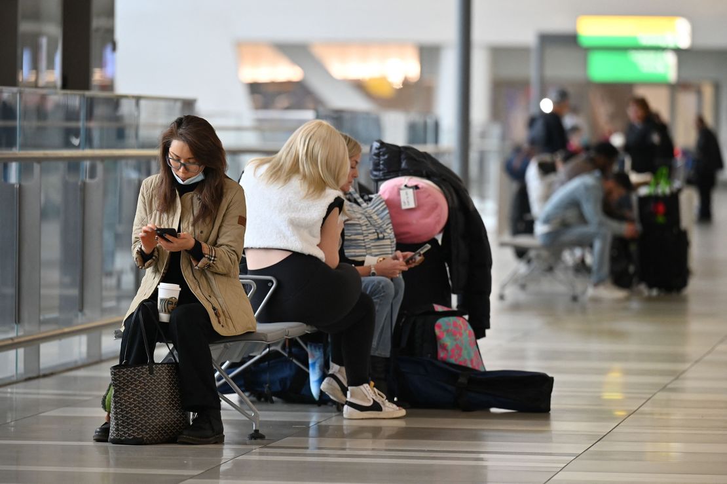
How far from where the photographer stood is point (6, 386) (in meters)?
12.3

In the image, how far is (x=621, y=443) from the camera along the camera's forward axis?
9.74 m

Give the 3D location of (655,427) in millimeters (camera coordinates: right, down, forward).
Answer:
(1227, 779, 10422)

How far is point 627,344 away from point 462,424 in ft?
17.2

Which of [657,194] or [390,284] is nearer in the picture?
[390,284]

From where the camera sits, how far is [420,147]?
82.4 ft

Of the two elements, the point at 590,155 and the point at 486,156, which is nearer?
the point at 590,155

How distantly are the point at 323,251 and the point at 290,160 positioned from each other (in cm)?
41

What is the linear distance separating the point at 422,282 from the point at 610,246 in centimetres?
846

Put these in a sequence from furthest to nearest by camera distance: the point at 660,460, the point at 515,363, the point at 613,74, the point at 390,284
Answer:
the point at 613,74, the point at 515,363, the point at 390,284, the point at 660,460

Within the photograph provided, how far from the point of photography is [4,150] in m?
12.0

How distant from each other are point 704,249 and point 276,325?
21102mm

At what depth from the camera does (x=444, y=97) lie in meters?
56.4

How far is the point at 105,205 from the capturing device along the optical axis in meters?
14.1

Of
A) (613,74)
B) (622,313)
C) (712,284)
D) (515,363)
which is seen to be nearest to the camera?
(515,363)

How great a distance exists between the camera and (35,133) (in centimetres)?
1247

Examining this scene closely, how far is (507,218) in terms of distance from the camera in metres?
28.6

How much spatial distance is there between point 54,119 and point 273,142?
21.0 metres

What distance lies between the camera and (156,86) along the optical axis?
47.3 meters

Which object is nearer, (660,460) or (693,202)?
(660,460)

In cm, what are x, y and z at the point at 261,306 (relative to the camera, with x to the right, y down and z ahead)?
(-41, 26, 1007)

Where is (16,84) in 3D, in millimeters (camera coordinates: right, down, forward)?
(-1910, -870, 13656)

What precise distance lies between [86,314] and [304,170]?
12.8 ft
